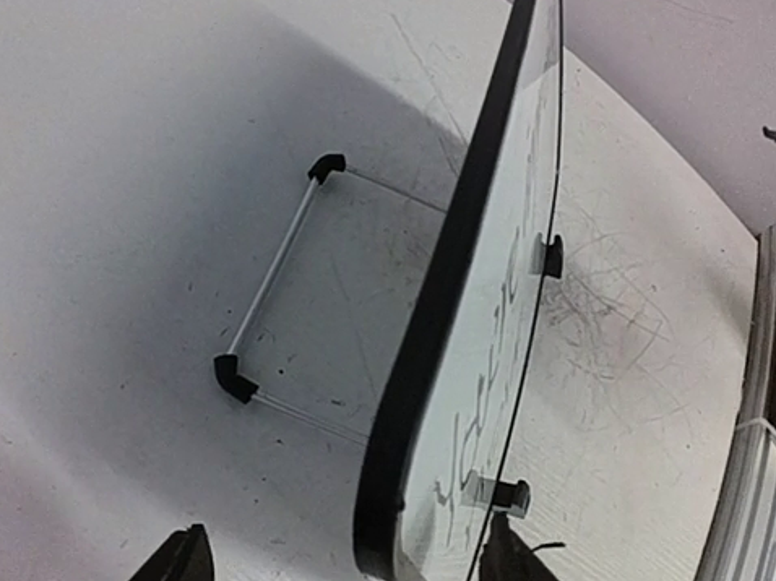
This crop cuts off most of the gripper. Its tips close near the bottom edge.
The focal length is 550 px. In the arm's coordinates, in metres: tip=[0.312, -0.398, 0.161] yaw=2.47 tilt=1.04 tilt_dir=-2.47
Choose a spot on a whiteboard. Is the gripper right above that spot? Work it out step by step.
Whiteboard: pixel (471, 262)
Going straight down, the gripper lands at: (351, 553)
Gap right in the picture ≈ 0.004 m
Gap up in the picture ≈ 0.039 m
Picture right, in the arm's axes = (cos(yaw), sin(yaw)) = (cos(2.47), sin(2.47)) = (-0.783, 0.622)
Picture up, in the arm's axes = (-sin(yaw), cos(yaw)) = (-0.622, -0.783)
Move = gap right × picture right + gap up × picture up = 0.004 × (-0.783, 0.622) + 0.039 × (-0.622, -0.783) = (-0.027, -0.028) m
Target = tip + move = (0.312, -0.398) + (-0.027, -0.028) = (0.285, -0.426) m
Length of the move = √((-0.027)² + (-0.028)²) = 0.039 m
Lined up (within 0.02 m)? 0.039 ≥ 0.02, so no
